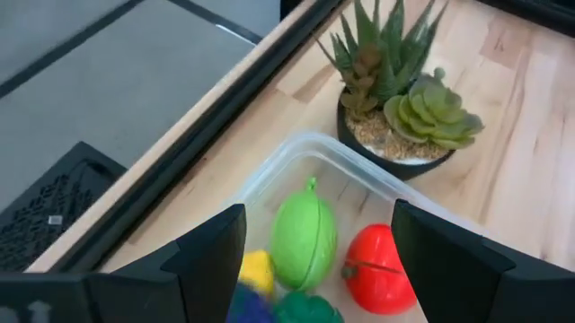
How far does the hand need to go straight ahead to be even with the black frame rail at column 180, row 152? It's 0.14 metres.
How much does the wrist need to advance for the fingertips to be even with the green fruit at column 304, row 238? About 0.07 metres, forward only.
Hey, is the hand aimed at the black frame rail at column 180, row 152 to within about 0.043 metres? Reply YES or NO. NO
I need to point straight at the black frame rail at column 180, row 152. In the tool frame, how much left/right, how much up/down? Shift 0.11 metres left and 0.02 metres down.
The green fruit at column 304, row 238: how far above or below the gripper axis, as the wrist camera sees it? Shift 0.06 metres down to line up.
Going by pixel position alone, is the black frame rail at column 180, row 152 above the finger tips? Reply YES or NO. YES.
